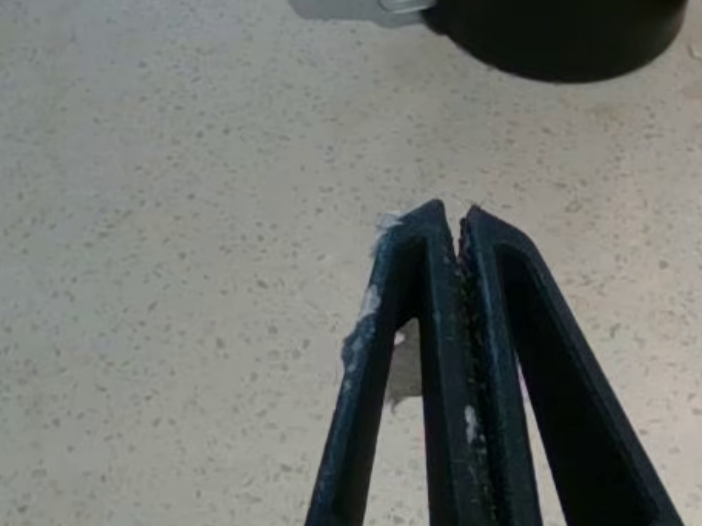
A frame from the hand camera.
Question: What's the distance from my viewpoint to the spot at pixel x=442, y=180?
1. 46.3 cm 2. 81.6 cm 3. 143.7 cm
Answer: 1.

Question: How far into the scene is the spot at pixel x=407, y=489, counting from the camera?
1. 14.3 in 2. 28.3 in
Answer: 1.

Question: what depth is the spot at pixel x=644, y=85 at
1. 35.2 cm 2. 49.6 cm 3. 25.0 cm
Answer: 2.

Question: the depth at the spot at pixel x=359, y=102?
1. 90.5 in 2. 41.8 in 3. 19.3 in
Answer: 3.

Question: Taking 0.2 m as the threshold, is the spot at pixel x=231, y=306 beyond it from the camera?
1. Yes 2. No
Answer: 1.

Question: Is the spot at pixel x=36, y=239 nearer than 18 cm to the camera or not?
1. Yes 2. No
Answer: 2.

